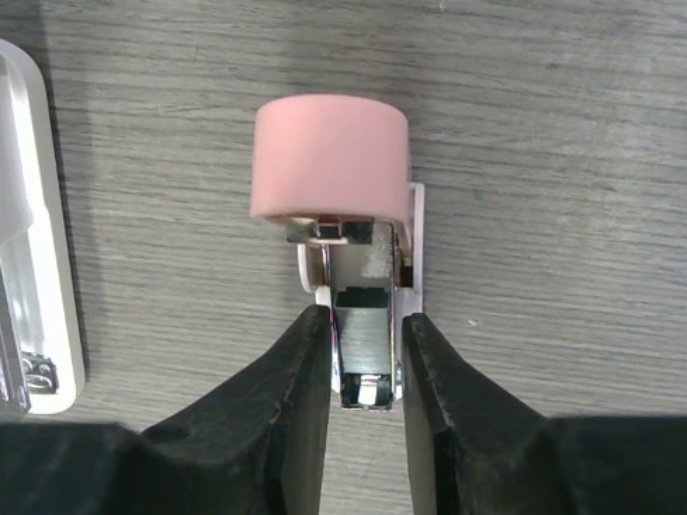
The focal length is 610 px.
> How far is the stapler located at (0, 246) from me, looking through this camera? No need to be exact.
Approximately 6 inches
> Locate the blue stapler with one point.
Not in the image
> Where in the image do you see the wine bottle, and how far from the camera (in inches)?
Not found
